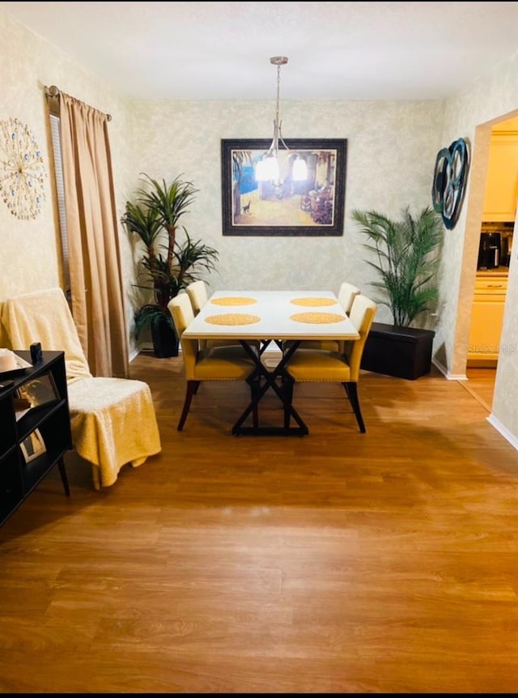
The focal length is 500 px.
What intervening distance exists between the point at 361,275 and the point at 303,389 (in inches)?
60.9

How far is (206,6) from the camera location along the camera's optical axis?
2330mm

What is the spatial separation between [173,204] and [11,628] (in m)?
3.76

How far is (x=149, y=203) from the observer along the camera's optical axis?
4840 millimetres

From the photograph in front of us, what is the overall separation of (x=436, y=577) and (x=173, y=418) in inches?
81.0

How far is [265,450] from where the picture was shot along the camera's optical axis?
3.07 metres

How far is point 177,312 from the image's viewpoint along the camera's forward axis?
3162 millimetres

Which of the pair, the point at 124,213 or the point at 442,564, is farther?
the point at 124,213

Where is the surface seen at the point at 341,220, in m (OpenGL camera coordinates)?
(0.81, 1.25, -4.87)

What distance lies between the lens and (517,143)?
164 inches

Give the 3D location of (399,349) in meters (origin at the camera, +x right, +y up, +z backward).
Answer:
(1.22, 0.00, -4.32)

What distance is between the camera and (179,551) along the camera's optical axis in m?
2.15

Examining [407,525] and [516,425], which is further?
[516,425]

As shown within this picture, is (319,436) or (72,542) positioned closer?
(72,542)

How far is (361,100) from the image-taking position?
15.1 ft

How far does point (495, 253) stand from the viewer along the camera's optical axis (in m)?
4.54

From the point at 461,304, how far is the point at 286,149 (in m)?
2.14

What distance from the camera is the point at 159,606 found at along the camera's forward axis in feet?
6.09

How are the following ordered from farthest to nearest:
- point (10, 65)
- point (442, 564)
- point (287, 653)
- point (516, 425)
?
point (516, 425) > point (10, 65) > point (442, 564) > point (287, 653)

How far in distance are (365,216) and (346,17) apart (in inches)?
95.6

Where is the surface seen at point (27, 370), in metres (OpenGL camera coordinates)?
(-1.03, -0.09, -2.21)

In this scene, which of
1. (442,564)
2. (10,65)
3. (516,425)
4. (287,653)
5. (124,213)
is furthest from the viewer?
(124,213)

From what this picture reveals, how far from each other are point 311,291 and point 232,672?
371cm
